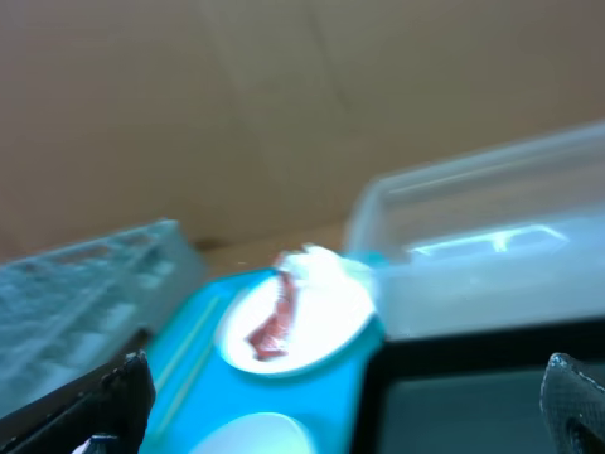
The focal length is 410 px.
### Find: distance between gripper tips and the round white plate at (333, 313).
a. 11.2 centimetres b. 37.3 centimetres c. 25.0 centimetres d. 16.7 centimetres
b

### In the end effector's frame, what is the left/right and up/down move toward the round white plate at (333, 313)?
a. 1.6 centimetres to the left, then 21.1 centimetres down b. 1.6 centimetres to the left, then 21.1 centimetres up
a

